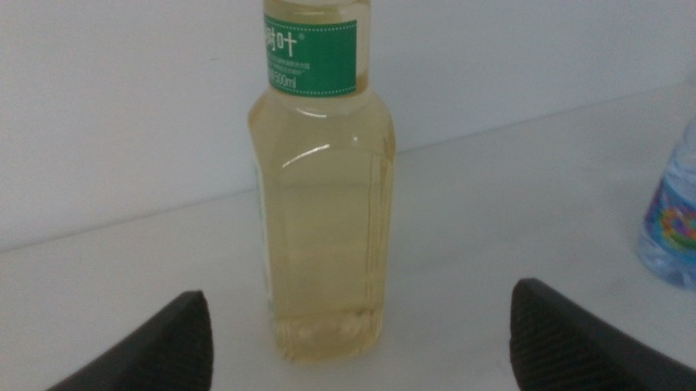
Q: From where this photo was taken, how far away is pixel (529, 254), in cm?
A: 35.3 cm
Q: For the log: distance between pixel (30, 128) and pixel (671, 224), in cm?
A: 39.9 cm
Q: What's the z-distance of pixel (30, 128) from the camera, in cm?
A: 30.7 cm
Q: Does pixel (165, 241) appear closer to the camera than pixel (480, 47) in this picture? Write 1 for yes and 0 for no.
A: 1
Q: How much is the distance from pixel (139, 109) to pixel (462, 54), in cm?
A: 26.3 cm
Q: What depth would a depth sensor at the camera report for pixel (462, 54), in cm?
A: 42.3 cm
